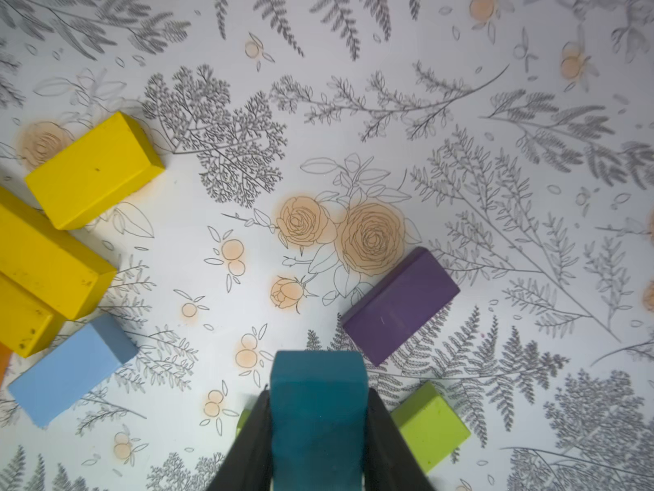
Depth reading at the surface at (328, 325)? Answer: 6.4 inches
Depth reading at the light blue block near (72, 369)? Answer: 5.6 inches
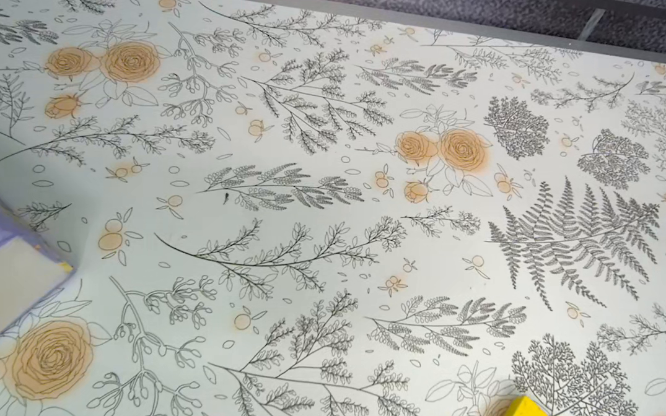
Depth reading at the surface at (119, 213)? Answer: 11.2 inches
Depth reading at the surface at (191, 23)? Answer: 14.2 inches
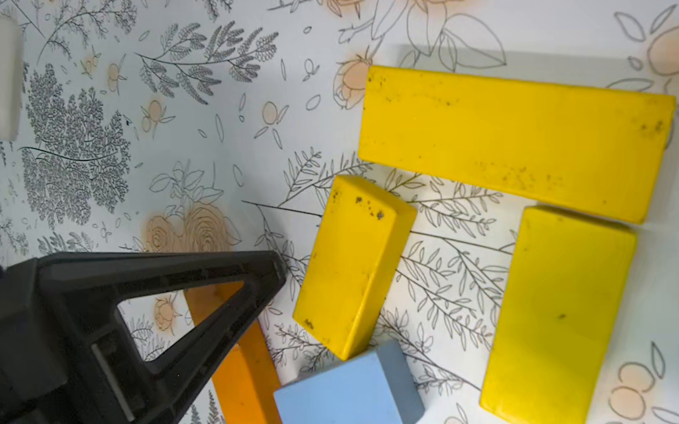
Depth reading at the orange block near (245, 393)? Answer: 7.8 inches
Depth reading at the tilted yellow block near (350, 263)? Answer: 6.1 inches
